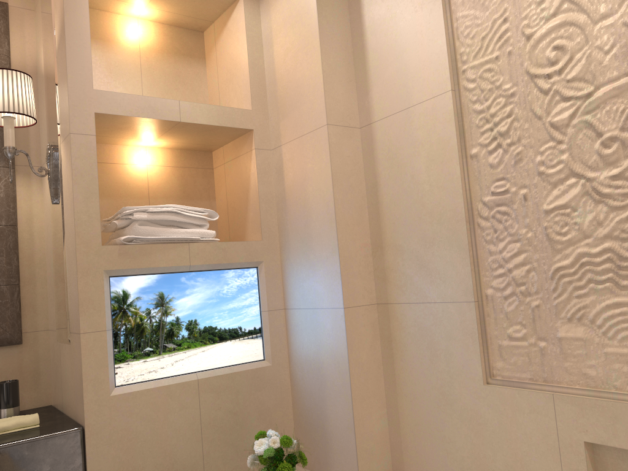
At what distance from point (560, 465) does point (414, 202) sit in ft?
2.79

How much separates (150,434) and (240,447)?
0.35 meters

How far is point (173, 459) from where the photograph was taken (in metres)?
1.82

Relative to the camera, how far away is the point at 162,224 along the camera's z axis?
1947mm

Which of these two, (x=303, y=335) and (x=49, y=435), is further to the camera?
(x=303, y=335)

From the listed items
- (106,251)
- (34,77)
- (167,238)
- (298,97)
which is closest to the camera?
(106,251)

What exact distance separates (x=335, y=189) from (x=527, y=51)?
2.41ft

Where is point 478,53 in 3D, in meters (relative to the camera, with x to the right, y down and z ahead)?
(0.48, -0.53, 1.60)

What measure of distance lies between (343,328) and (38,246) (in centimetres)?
122

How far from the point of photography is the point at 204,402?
6.26ft

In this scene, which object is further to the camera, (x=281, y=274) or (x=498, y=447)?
(x=281, y=274)

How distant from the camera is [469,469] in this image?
1.62 m

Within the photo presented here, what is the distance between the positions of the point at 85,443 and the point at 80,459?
0.05 meters

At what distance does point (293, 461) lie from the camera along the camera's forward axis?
172 centimetres

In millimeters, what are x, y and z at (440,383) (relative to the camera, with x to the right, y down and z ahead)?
(395, 465, 1706)

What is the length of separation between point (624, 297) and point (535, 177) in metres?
0.37

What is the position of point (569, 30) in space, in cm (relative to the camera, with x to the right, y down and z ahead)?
(65, -52, 138)

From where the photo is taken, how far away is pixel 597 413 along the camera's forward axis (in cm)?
131

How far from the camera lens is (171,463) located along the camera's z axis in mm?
1815

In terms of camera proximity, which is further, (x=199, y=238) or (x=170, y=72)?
(x=170, y=72)

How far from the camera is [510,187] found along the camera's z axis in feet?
4.99

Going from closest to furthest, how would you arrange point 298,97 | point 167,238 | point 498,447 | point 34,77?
point 498,447, point 167,238, point 298,97, point 34,77

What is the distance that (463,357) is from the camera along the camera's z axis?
1.63 m
